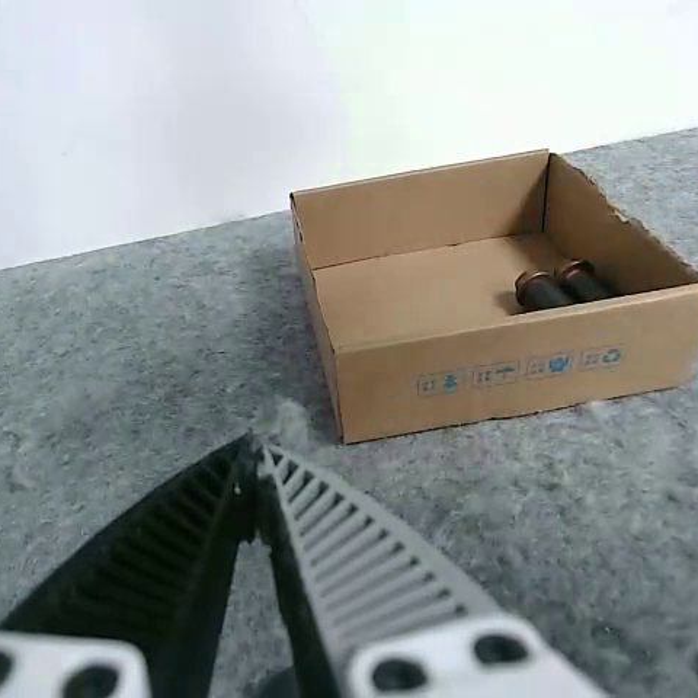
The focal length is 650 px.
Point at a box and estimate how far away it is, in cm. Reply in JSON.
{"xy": [412, 261], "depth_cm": 38.5}
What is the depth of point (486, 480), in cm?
25.6
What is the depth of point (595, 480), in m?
0.250
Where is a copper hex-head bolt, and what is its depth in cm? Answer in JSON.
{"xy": [537, 290], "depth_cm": 32.1}
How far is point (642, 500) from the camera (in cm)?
24.0
